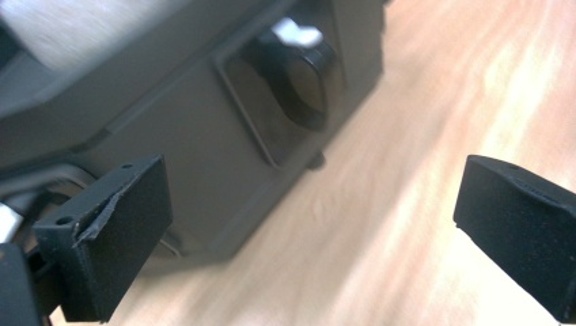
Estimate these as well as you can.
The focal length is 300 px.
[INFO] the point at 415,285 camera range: 145 millimetres
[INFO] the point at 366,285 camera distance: 150 millimetres
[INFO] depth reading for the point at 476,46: 217 millimetres
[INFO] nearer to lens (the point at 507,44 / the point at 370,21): the point at 370,21
